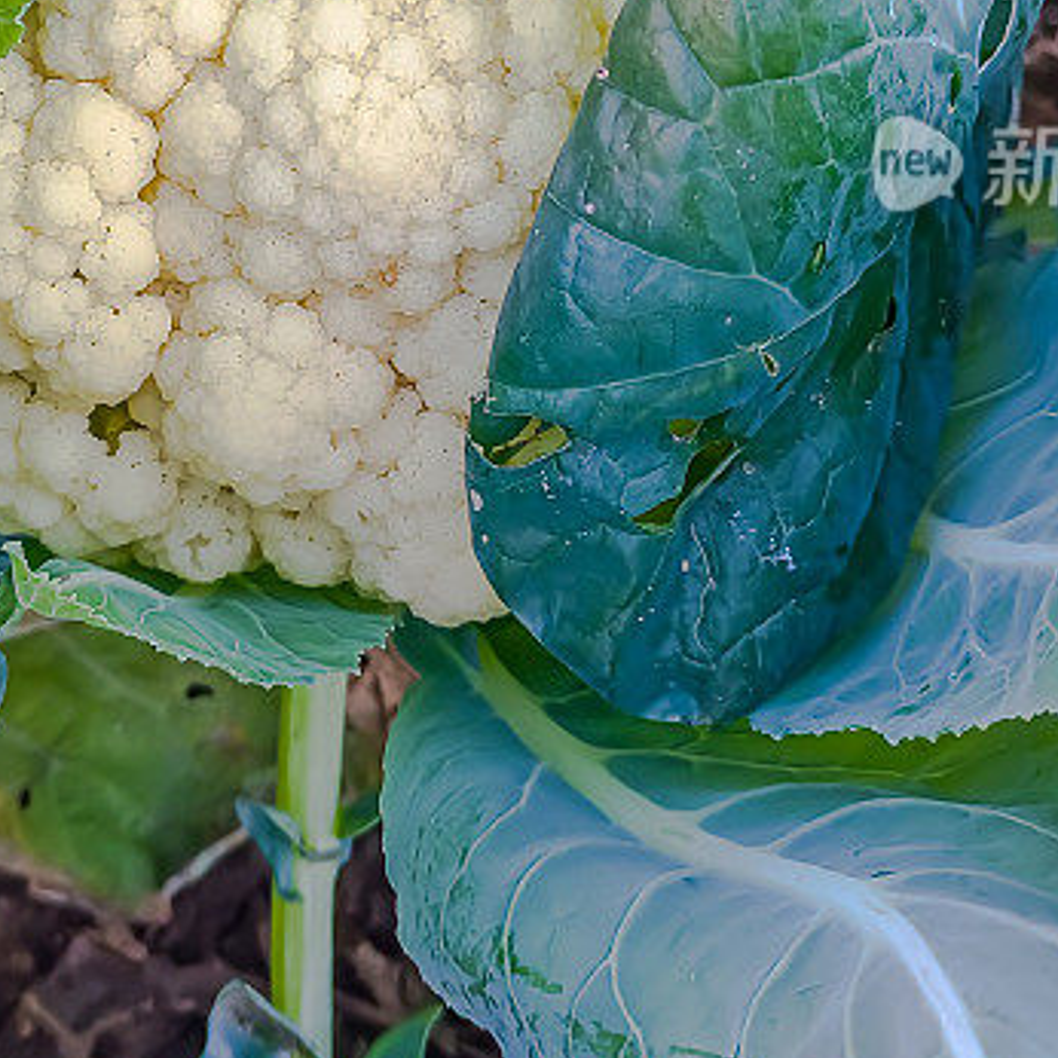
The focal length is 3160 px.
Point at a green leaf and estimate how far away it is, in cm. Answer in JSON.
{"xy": [793, 99], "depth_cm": 45.3}
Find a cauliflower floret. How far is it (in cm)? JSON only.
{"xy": [292, 93], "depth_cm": 51.5}
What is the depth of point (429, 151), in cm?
51.0
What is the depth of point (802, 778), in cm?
52.0
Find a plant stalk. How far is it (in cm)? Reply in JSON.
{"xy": [316, 863], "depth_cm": 63.2}
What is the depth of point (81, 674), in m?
0.682
